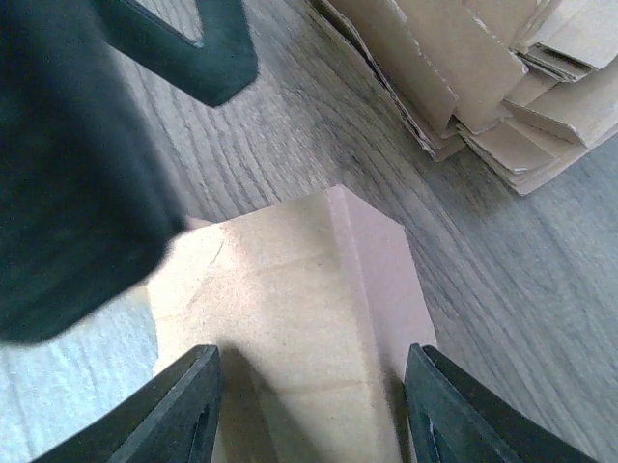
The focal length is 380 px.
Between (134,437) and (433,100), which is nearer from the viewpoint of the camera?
(134,437)

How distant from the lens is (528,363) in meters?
0.247

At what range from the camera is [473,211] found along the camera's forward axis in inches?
11.01

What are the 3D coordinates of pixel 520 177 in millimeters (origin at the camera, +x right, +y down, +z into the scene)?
(148, -38, 258)

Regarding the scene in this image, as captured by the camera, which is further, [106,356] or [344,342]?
[106,356]

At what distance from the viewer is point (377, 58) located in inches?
10.30

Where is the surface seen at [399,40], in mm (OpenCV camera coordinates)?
(58, -122, 237)

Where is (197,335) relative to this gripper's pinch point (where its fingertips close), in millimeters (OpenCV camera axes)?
(-31, -7, 5)

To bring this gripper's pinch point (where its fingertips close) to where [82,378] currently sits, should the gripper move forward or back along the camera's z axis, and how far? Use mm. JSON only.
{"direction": "forward", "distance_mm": 126}

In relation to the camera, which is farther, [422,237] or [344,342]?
[422,237]

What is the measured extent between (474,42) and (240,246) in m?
0.211

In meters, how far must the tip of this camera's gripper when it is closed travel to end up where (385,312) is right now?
0.024

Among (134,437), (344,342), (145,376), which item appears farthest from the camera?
(145,376)

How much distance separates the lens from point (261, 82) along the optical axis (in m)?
0.300

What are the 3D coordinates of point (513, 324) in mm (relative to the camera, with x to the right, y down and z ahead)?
(140, 63, 254)

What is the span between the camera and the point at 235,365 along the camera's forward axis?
0.095 meters

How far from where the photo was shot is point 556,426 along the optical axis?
0.235m

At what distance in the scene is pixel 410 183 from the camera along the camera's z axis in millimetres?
283

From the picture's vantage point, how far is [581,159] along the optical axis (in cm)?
30.4

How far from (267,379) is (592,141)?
0.297m

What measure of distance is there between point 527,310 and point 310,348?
230 mm

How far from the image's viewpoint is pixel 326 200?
0.093 metres

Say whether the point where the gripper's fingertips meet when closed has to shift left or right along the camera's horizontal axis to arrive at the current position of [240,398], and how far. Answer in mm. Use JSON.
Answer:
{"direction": "left", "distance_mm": 18}

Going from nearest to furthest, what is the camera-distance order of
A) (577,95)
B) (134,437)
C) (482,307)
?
(134,437) → (482,307) → (577,95)

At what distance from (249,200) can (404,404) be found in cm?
19.7
